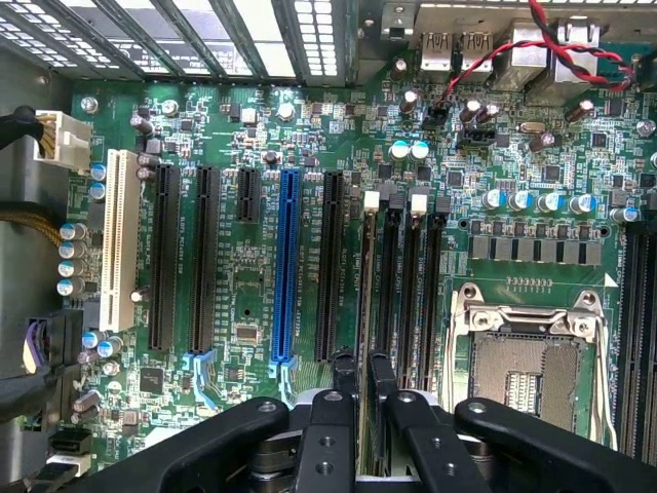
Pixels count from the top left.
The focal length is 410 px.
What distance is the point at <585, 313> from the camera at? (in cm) That's 18.7 cm.
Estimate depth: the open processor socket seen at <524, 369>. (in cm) The camera is 19.1 cm from the open processor socket seen at <524, 369>.
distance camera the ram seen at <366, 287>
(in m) Around 0.196 m.
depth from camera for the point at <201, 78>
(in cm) Close to 19.6 cm.
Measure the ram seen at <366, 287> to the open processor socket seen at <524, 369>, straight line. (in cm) Close to 8.4 cm.
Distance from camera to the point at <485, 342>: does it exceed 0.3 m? Nope.
